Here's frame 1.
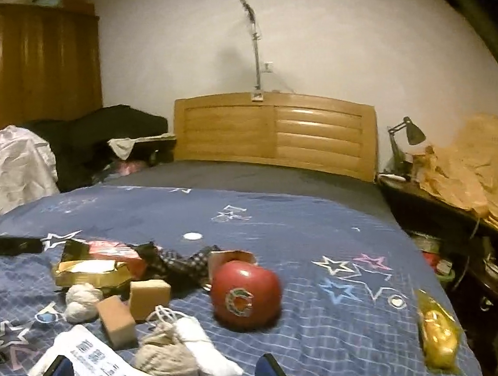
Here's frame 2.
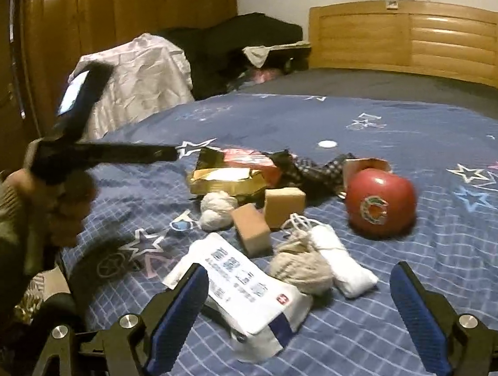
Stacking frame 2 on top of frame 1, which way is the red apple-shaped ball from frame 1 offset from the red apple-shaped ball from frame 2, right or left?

left

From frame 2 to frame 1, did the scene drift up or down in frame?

down

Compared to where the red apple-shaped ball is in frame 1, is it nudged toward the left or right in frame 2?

right

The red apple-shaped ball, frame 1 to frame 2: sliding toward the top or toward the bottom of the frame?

toward the top

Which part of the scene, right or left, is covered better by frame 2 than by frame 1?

left

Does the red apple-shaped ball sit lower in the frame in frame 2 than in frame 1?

no

